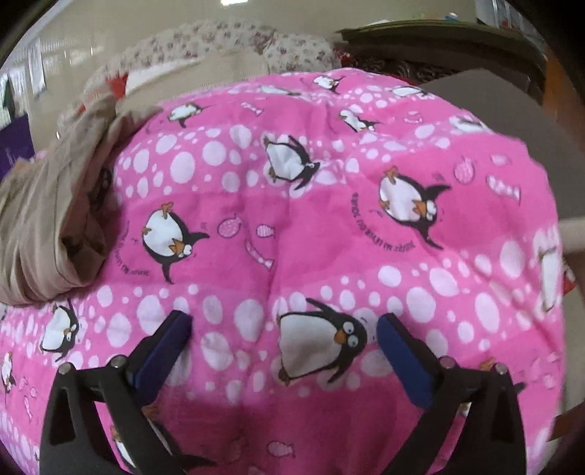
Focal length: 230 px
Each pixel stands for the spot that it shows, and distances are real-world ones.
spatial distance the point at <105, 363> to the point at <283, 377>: 10 cm
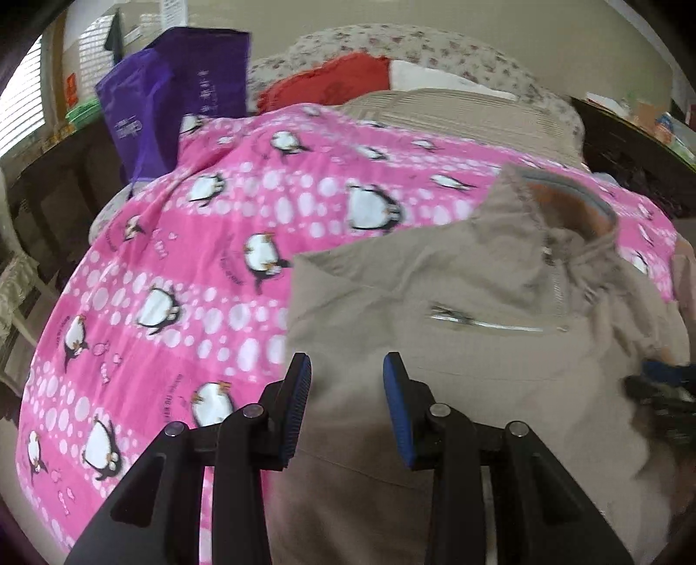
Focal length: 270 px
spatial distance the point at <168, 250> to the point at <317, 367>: 21 cm
